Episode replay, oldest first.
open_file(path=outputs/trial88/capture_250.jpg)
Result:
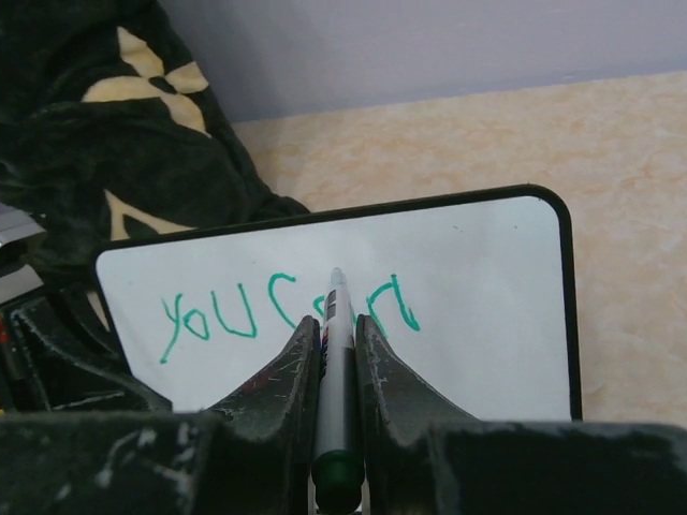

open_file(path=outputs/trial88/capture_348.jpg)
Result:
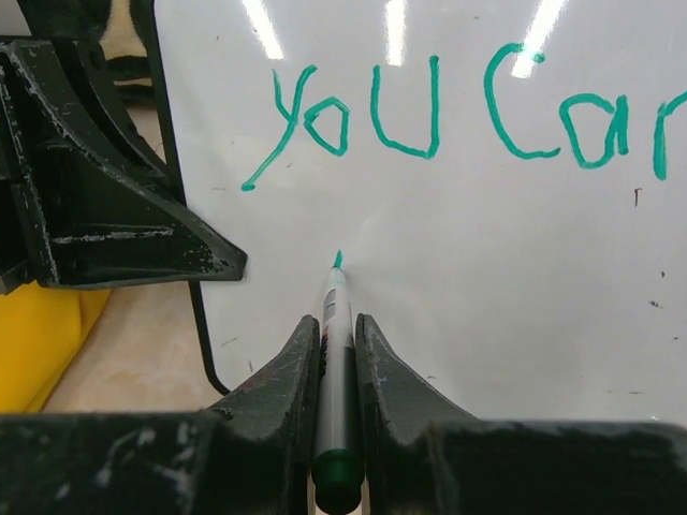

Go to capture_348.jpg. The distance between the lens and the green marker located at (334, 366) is 118 mm.
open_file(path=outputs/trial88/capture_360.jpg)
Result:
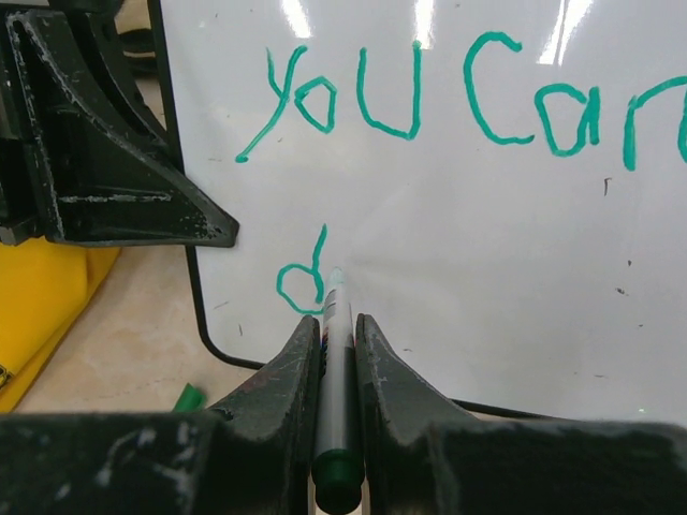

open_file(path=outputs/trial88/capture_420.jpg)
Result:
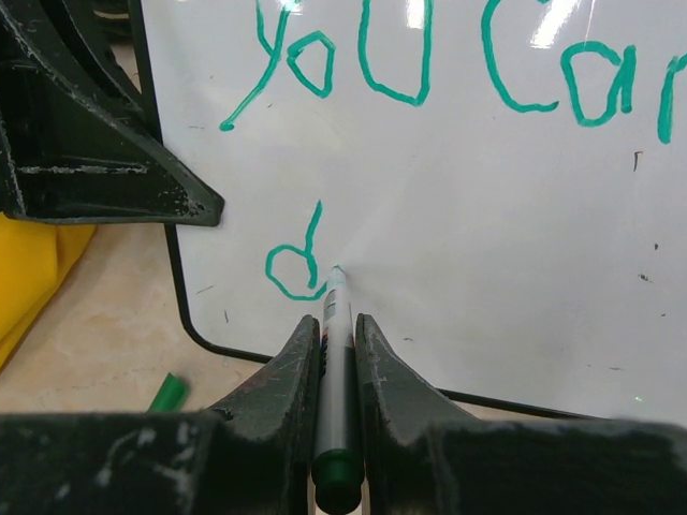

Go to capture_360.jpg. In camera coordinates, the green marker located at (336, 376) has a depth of 113 mm.
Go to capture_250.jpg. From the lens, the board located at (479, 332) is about 248 mm away.
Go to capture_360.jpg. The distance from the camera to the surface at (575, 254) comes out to 198 mm.
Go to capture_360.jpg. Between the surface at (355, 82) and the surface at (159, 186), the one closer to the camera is the surface at (355, 82).
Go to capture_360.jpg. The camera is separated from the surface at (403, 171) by 202 mm.
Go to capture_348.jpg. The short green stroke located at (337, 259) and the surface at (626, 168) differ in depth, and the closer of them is the surface at (626, 168).
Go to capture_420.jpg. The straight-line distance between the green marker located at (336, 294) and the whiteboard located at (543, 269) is 87 mm.
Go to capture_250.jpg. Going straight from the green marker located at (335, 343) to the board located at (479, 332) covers 141 mm.
